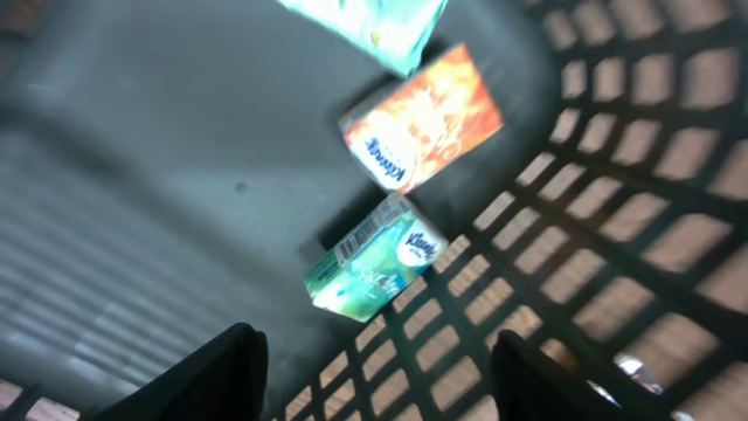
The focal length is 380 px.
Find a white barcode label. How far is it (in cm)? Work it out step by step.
Location: (367, 229)
Opposite edges: (341, 255), (377, 220)
Apparent size = √((377 - 341)² + (255 - 220)²) = 50 px
Actual size ≈ 3.0 cm
Depth = focal length · actual size / apparent size = 380 · 3.0 / 50 = 22.8 cm
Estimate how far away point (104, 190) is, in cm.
21.9
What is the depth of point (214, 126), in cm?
21.8
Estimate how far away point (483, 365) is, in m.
0.18
